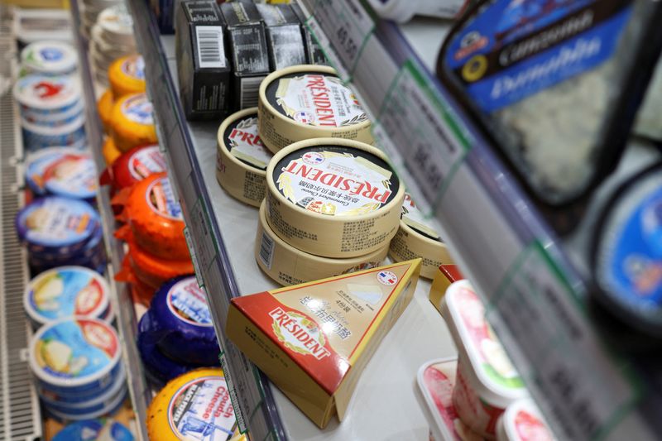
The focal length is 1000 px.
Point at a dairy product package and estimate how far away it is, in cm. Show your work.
Location: (321, 333)
Endpoints: (256, 365), (417, 280)
Apparent size = √((417 - 256)² + (365 - 280)²) = 182 px
Physical size ≈ 12.9 cm
Distance from the camera = focal length × physical size / apparent size = 1000 × 12.9 / 182 = 70.9 cm
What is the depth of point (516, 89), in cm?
49.4
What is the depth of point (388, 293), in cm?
75.3
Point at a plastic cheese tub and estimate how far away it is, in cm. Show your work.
Location: (478, 361)
Endpoints: (460, 280), (495, 434)
Apparent size = √((495 - 460)² + (434 - 280)²) = 158 px
Physical size ≈ 10.1 cm
Distance from the camera = focal length × physical size / apparent size = 1000 × 10.1 / 158 = 63.9 cm
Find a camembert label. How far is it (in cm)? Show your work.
Location: (336, 180)
Endpoints: (273, 174), (399, 187)
Apparent size = √((399 - 273)² + (187 - 174)²) = 127 px
Physical size ≈ 9.9 cm
Distance from the camera = focal length × physical size / apparent size = 1000 × 9.9 / 127 = 78.0 cm
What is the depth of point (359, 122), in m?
0.85
